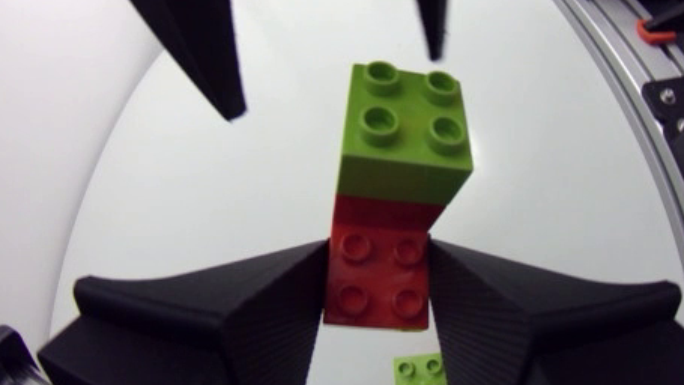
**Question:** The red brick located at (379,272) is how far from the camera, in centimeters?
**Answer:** 10 cm.

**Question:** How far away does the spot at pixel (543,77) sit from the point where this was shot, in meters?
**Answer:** 0.27 m.

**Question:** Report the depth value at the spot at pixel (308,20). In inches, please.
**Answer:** 19 in.

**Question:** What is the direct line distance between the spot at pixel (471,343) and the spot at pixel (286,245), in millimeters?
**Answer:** 247 mm.

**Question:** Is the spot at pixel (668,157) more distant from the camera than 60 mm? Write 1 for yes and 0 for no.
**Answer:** 1

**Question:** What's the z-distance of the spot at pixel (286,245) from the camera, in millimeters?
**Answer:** 298 mm.

